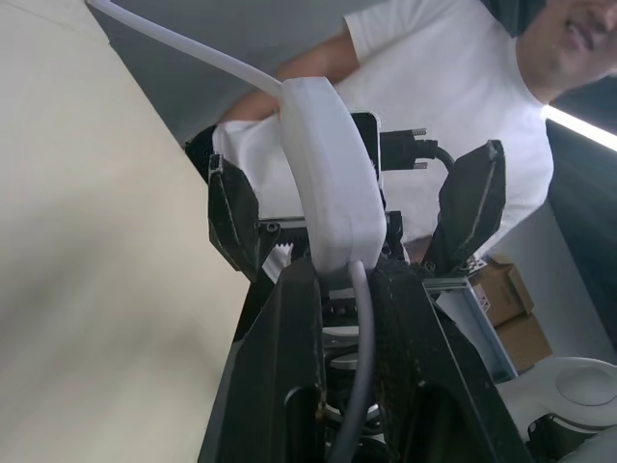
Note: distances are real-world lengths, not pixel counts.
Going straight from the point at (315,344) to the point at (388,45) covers 75.2 centimetres.
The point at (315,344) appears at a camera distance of 6.3 centimetres.
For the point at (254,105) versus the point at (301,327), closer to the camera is the point at (301,327).
